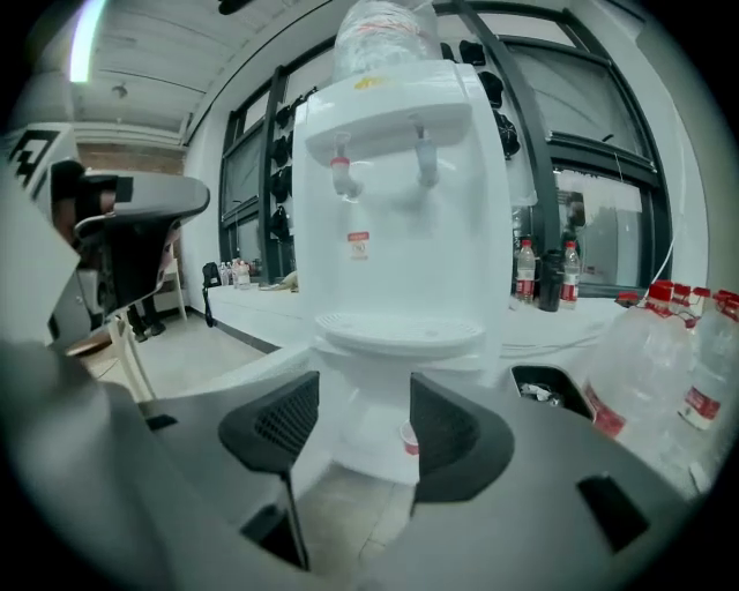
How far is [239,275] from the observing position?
42.20 inches

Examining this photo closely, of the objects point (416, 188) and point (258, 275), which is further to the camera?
point (258, 275)

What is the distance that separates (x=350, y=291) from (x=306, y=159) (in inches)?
8.62

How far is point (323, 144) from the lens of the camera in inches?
8.70

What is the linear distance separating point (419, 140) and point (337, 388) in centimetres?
43.2

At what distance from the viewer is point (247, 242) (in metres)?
1.520

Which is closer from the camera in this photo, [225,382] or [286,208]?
[225,382]

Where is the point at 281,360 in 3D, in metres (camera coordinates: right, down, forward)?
(-0.132, 0.106, 0.235)

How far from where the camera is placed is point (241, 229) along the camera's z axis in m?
1.537

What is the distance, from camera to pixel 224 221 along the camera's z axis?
1476 mm

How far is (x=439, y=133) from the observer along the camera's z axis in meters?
0.181

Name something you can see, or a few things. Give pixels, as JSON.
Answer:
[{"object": "white plastic water dispenser", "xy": [398, 173]}]

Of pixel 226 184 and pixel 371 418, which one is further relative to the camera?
pixel 226 184

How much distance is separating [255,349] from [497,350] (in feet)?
4.121

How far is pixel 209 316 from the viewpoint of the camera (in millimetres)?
1318

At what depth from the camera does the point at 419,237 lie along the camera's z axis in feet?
0.722

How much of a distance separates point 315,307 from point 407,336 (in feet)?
0.488

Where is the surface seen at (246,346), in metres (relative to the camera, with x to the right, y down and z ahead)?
(-0.839, 0.391, 1.023)
